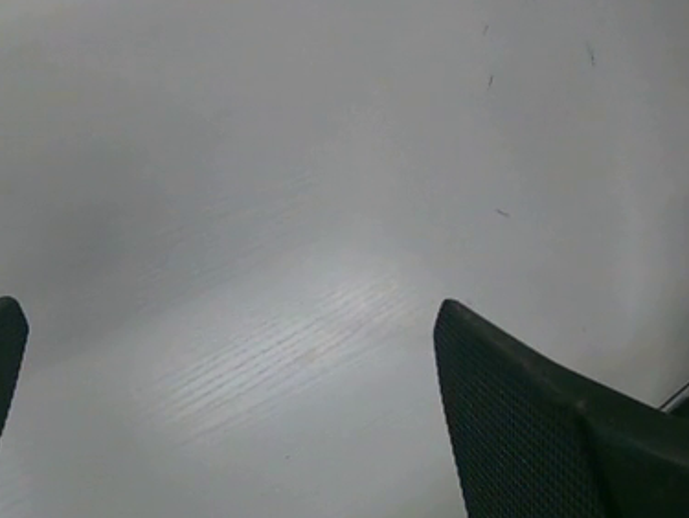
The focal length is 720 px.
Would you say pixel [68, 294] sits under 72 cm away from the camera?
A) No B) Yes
B
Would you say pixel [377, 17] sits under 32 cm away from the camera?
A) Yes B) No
B
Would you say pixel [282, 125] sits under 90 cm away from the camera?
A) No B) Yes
B
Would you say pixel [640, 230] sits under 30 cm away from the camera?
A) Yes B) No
B
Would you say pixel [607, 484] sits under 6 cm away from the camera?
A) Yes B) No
B
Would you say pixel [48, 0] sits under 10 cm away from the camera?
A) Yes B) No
B
